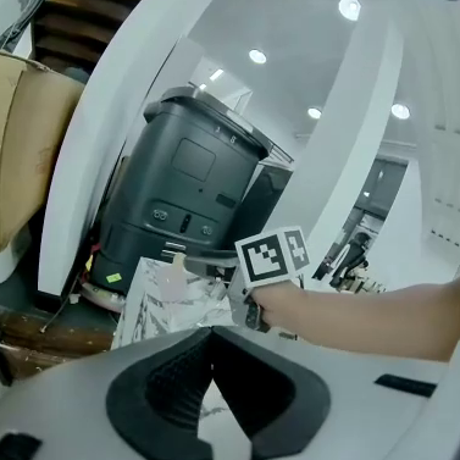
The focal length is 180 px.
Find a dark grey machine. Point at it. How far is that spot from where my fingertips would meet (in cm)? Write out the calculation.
Where the fingertips would meet: pixel (220, 326), depth: about 11.0 cm
Dark grey machine: pixel (197, 155), depth: about 68.0 cm
Forward = object depth - fingertip depth = 68.0 - 11.0 = 57.0 cm
Right of the fingertips: about -5.1 cm
Down from the fingertips: about -39.1 cm
Total distance = sqrt(forward^2 + right^2 + down^2) = sqrt(57.0^2 + (-5.1)^2 + (-39.1)^2) = 69.3 cm
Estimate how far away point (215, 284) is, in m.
0.515
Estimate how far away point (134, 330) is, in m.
0.337
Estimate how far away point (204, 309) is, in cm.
45.7
